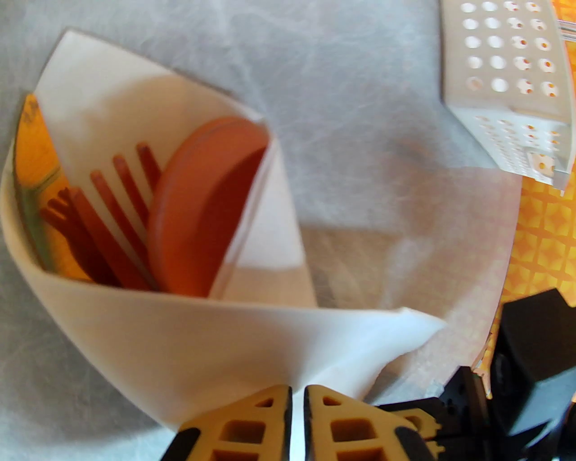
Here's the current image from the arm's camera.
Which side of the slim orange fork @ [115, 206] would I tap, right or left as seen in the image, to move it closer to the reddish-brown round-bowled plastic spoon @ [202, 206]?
left
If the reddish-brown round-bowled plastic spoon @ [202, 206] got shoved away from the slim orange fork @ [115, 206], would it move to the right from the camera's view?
yes
